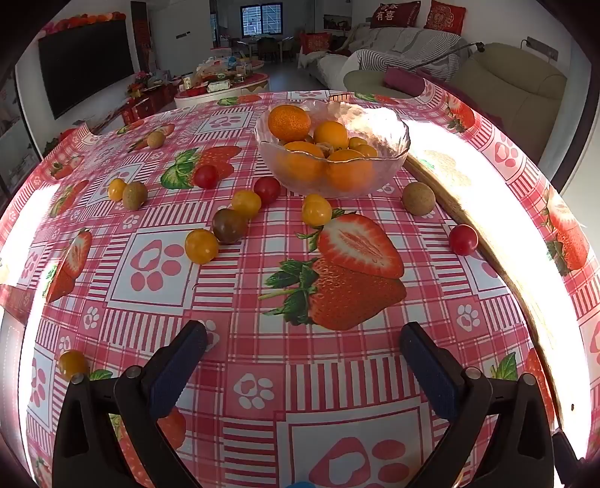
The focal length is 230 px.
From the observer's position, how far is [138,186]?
162 millimetres

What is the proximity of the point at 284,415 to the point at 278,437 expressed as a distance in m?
0.01

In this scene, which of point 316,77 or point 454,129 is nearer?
point 454,129

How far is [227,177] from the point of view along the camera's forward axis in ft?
0.63

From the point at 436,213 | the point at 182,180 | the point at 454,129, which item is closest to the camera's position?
the point at 436,213

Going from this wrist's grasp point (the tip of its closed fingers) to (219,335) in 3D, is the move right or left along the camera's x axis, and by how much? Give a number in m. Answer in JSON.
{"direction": "left", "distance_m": 0.043}

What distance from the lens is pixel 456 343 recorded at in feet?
0.34

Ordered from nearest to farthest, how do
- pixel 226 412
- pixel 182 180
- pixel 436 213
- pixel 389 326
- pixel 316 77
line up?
pixel 226 412
pixel 389 326
pixel 436 213
pixel 182 180
pixel 316 77

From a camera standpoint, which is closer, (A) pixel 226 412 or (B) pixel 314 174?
(A) pixel 226 412

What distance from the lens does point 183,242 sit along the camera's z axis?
14.8 cm

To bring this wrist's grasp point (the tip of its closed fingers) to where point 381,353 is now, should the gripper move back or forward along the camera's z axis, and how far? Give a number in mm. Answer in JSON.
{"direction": "back", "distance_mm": 26}

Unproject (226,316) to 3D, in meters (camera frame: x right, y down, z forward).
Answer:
(-0.041, 0.032, 0.118)

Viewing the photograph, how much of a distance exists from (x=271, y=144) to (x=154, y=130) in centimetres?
32.2

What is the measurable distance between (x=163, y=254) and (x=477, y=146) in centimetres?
37.6

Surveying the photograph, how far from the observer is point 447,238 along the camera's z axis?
150 millimetres

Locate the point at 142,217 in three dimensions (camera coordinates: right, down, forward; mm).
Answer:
(-140, -35, 166)

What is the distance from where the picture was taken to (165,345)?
105 millimetres

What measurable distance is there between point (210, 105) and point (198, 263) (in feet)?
1.19

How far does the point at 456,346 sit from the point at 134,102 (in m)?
3.52

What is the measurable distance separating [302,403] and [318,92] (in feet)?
1.48

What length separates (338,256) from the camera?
5.53 inches

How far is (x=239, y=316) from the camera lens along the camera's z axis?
0.386 feet

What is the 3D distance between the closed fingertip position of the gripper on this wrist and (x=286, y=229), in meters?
0.06

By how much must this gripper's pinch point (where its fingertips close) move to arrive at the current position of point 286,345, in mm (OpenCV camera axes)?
(-8, 9, -22)

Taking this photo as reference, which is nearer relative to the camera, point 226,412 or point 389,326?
point 226,412

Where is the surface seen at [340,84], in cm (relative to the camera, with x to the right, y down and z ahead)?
(25.3, -114.8, 122.1)

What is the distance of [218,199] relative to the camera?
0.17 m
